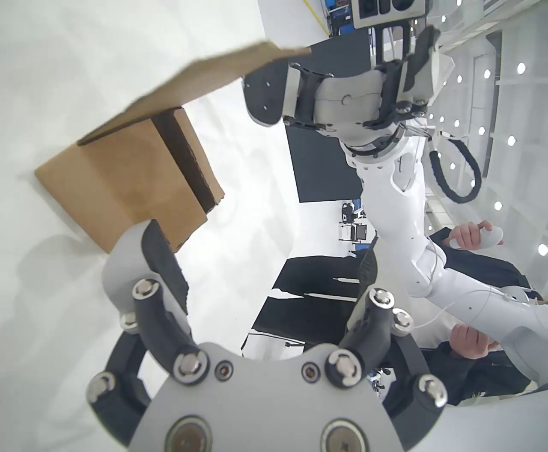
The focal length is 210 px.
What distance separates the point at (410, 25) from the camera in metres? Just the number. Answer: 0.161
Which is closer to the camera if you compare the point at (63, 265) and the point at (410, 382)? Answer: point at (410, 382)
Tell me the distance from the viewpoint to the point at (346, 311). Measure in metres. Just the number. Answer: 0.718
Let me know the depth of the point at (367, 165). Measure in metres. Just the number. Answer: 0.270
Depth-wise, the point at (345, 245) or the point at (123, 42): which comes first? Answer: point at (123, 42)
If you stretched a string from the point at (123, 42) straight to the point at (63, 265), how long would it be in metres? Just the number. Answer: 0.213
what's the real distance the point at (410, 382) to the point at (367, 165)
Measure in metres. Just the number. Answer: 0.262
